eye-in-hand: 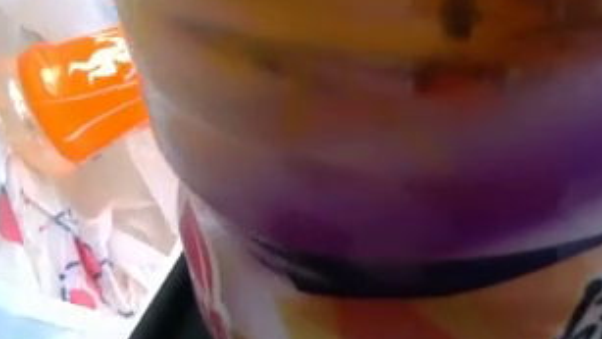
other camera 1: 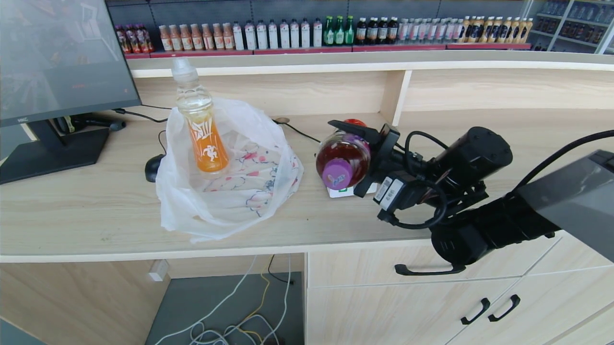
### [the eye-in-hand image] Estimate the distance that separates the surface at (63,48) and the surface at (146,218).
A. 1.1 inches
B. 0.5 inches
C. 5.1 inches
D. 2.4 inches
C

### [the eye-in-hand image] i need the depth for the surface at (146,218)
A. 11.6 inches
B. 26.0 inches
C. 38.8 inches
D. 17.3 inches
D

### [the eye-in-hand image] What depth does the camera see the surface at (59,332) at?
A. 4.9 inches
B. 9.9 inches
B

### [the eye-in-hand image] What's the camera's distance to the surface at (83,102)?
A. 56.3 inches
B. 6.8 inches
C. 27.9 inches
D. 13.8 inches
D

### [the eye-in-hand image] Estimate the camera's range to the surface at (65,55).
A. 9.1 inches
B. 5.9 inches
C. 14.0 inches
C

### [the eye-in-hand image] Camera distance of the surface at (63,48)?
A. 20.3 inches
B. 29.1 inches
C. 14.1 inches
C

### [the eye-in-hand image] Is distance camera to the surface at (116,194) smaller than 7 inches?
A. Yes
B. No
B

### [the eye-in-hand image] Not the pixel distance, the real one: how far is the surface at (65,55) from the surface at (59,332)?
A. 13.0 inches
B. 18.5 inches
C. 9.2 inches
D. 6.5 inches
D

